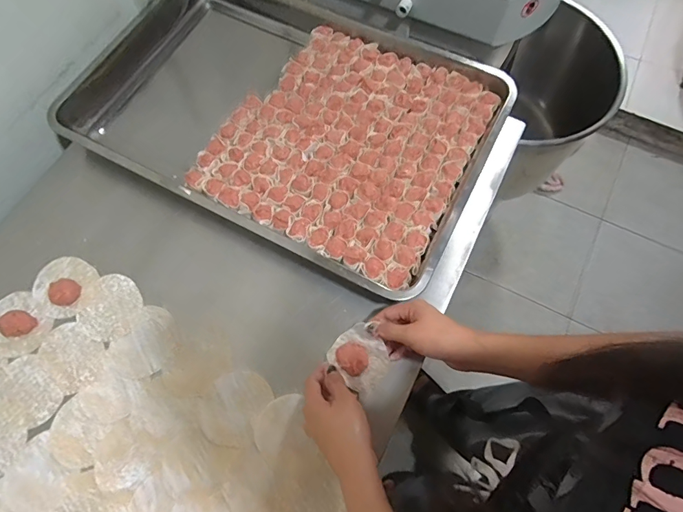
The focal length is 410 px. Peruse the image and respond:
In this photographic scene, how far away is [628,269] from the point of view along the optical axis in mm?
1394

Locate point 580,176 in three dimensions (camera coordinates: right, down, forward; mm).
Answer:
(881, -292, 1524)

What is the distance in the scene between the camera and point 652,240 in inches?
56.53

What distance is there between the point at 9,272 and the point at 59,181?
141 mm

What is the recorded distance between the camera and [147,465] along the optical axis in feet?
1.536

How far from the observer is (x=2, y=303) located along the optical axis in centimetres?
53.9

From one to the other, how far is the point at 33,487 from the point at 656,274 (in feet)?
5.500

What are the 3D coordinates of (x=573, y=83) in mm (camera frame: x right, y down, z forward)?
(635, -472, 1131)

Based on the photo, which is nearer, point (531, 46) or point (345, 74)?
point (345, 74)

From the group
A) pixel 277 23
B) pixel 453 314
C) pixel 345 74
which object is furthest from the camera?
pixel 453 314

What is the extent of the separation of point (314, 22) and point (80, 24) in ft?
1.455

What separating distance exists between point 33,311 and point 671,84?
208.2 centimetres

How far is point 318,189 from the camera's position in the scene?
568 millimetres

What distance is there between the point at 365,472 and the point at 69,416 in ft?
1.185

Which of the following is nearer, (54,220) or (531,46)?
(54,220)

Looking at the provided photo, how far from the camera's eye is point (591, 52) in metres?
1.055

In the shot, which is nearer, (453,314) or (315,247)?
(315,247)

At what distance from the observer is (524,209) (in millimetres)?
1483

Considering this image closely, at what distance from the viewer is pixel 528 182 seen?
1.513 meters

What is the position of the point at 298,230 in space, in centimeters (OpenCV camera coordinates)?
(-5.7, -3.4, 54.4)

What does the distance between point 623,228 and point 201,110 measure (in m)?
1.439

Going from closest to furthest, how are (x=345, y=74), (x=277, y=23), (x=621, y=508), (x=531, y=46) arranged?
(x=621, y=508)
(x=345, y=74)
(x=277, y=23)
(x=531, y=46)

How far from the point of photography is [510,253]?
1.424 m
